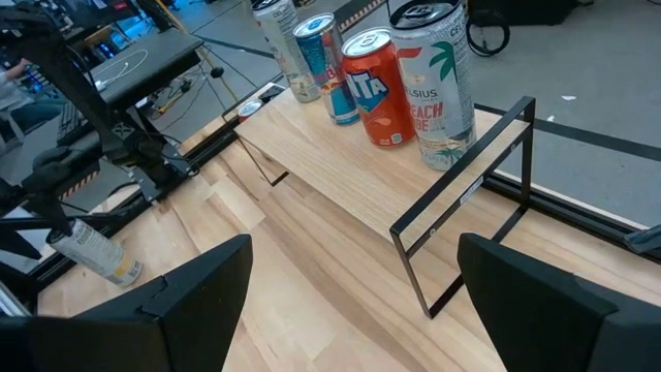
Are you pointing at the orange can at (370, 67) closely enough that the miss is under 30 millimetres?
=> no
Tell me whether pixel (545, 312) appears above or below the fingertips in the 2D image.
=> below
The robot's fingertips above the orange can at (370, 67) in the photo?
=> no
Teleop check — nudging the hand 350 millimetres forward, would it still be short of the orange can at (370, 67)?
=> no
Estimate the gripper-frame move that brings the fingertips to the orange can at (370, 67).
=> right 30 millimetres; up 51 millimetres; forward 248 millimetres
